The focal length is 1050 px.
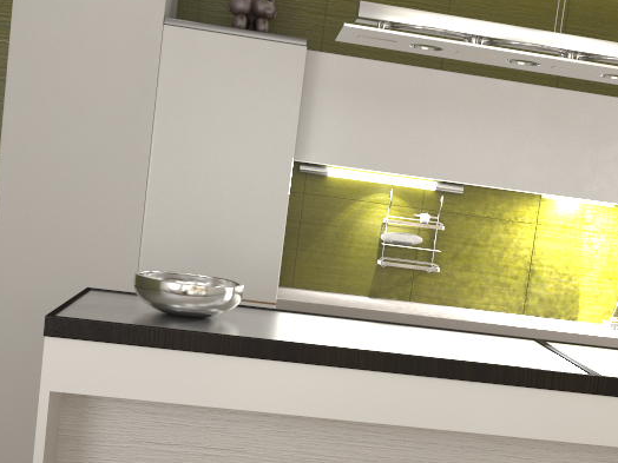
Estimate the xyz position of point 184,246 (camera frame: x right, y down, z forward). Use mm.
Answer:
(-473, 62, 4077)

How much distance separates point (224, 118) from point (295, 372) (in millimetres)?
1548

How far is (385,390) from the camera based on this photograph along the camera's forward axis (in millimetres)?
2778

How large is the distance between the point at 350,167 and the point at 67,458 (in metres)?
1.86

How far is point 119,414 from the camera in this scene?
295cm

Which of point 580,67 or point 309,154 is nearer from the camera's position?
point 580,67

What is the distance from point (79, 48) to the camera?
4020 millimetres

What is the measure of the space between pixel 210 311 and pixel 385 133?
1.51m

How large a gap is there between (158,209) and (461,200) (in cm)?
135

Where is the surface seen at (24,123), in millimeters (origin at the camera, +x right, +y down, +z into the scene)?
(-1044, -394, 4024)

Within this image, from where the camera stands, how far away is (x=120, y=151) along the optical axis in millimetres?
4046

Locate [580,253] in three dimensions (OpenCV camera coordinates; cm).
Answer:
(122, 10, 463)

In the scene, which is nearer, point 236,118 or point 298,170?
point 236,118

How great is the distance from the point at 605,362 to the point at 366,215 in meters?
1.67

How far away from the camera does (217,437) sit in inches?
117

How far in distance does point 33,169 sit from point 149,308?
46.1 inches

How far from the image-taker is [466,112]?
13.9 feet

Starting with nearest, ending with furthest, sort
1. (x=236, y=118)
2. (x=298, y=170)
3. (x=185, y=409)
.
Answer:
(x=185, y=409)
(x=236, y=118)
(x=298, y=170)

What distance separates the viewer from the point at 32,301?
4.06 m

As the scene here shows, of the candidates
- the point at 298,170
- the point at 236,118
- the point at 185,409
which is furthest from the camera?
the point at 298,170

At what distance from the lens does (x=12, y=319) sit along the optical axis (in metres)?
4.06

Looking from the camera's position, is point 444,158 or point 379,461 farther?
point 444,158

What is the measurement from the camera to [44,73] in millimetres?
4018
